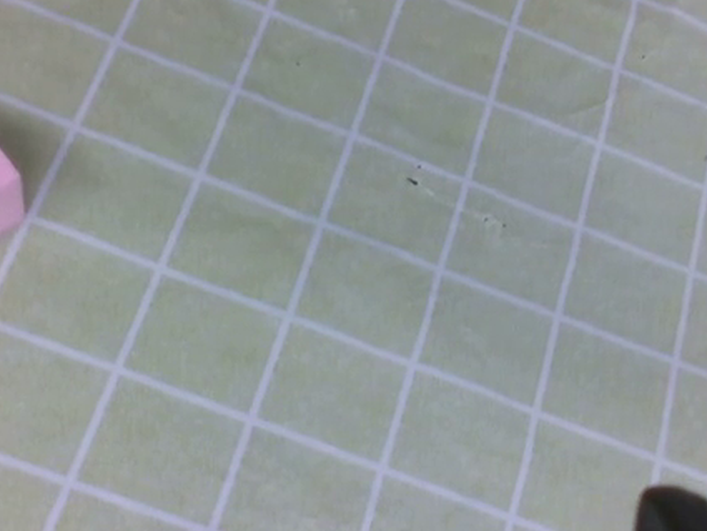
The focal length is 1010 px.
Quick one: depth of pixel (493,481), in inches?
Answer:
In camera coordinates, pixel (493,481) has a depth of 14.3 in.
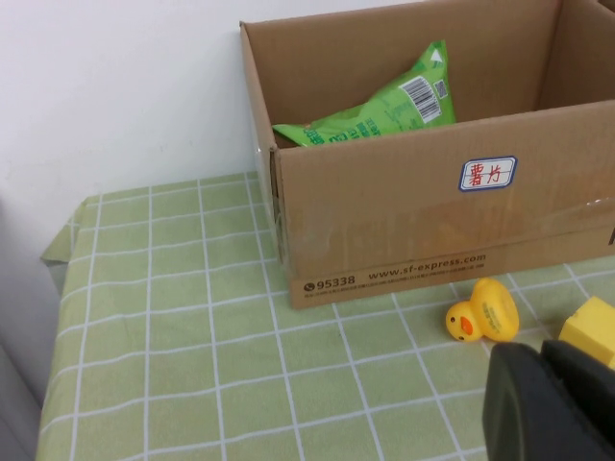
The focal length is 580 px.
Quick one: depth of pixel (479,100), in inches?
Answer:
In camera coordinates, pixel (479,100) has a depth of 23.1 in.
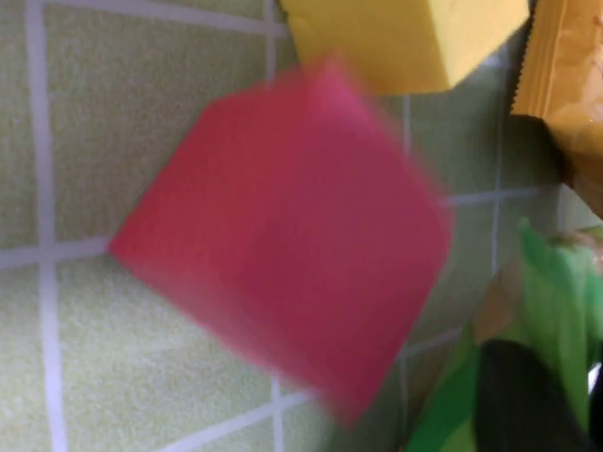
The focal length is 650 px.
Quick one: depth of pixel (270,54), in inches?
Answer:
In camera coordinates, pixel (270,54) has a depth of 5.6 in.
